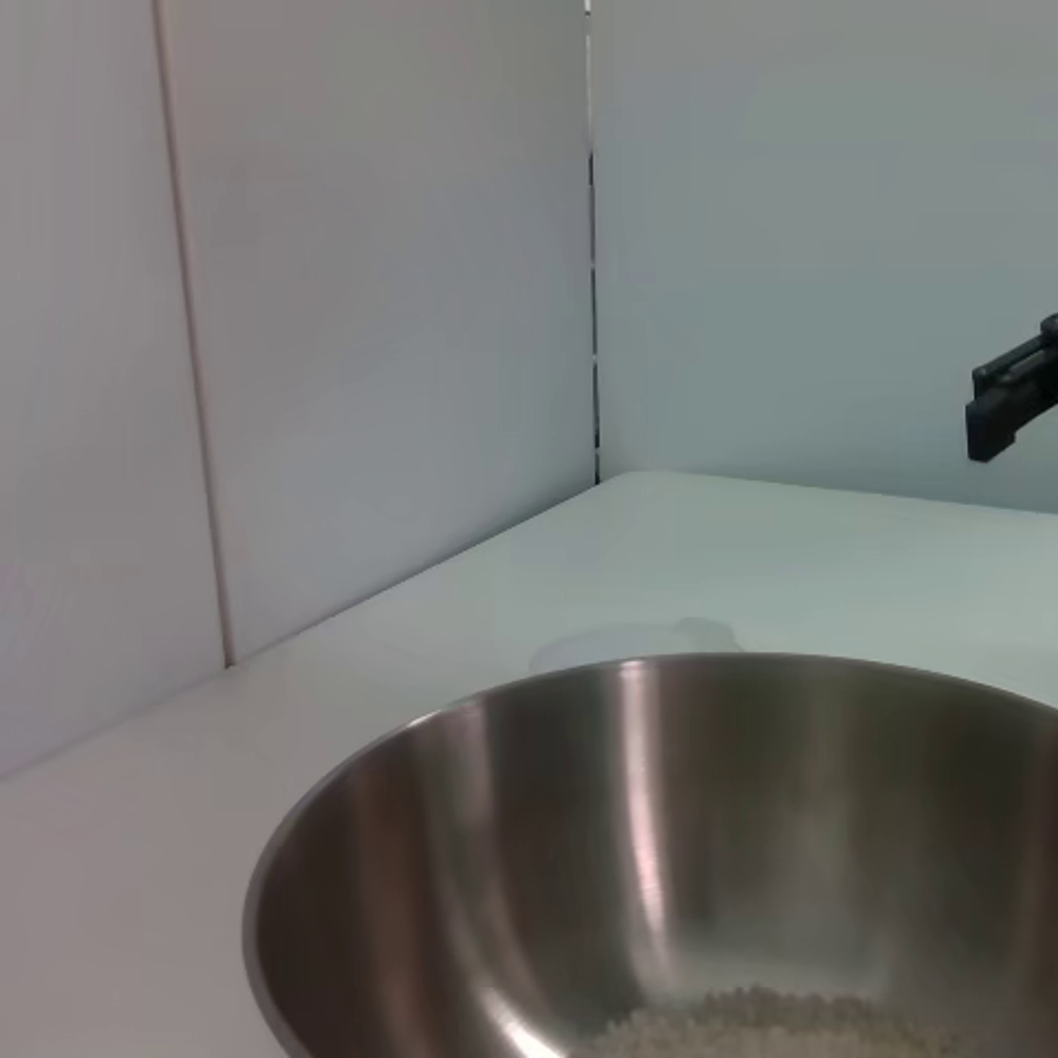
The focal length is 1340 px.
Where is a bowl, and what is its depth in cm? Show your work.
Position in the image: (589, 847)
Endpoints: (772, 657), (772, 988)
Apparent size = 988 - 657 = 331 px
Actual size ≈ 9.4 cm
Depth = focal length * actual size / apparent size = 1340 * 9.4 / 331 = 38.1 cm
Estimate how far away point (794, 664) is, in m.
0.400
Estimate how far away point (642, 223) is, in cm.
92.6
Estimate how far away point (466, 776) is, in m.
0.363
